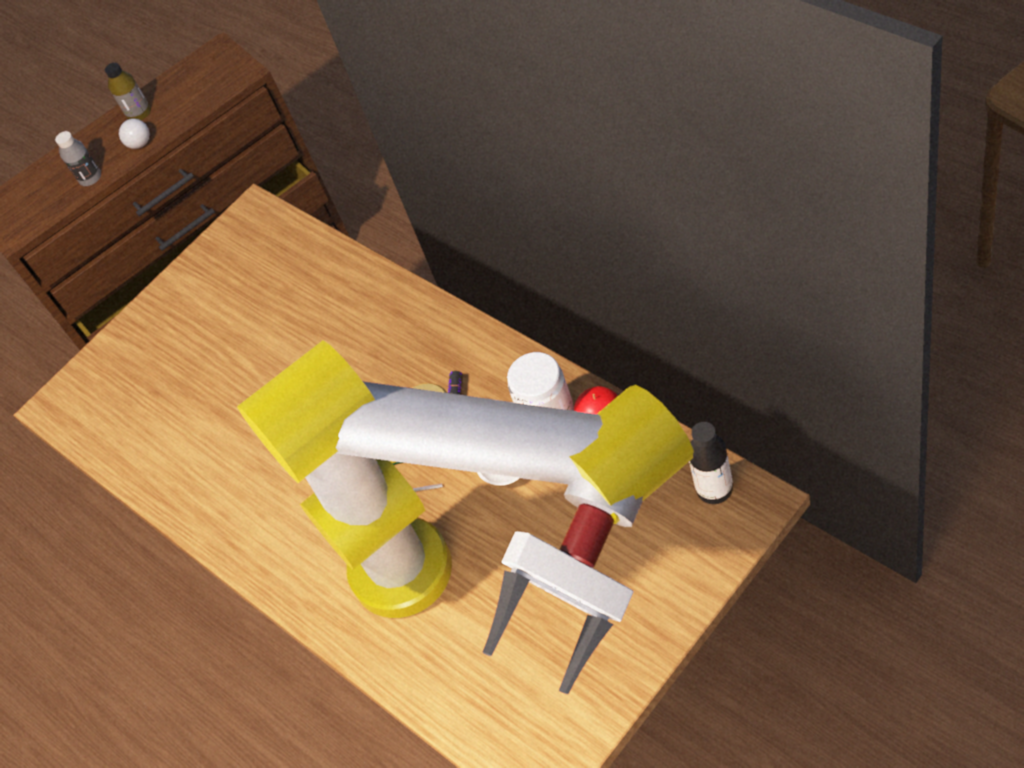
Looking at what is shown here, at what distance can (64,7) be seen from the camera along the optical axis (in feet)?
13.201

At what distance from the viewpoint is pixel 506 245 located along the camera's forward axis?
260.3 cm

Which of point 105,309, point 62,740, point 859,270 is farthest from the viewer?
point 105,309

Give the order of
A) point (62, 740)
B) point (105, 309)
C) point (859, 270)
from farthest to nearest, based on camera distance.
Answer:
1. point (105, 309)
2. point (62, 740)
3. point (859, 270)

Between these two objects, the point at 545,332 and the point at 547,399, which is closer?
the point at 547,399

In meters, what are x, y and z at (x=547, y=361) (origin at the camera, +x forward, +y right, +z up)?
(1.935, 0.048, 0.031)

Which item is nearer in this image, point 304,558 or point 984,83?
point 304,558

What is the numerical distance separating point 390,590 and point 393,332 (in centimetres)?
45.8

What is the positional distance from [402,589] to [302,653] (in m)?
0.893

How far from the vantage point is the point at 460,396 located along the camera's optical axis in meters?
1.562

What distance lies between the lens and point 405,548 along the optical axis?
6.037ft

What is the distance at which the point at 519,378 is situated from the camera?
6.331 feet

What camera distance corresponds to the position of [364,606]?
1.914m

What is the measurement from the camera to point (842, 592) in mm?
2540

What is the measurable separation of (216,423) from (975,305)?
5.024 ft

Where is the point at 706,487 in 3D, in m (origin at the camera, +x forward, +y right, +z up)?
(1.861, 0.254, -0.135)

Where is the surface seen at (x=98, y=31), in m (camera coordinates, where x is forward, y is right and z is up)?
(3.928, -1.141, 0.973)

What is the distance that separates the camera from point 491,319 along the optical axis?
7.064 feet

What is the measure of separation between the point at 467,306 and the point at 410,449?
670mm

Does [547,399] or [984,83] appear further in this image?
[984,83]

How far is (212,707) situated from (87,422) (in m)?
0.732

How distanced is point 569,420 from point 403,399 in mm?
184

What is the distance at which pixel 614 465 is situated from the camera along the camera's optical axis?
154.1cm
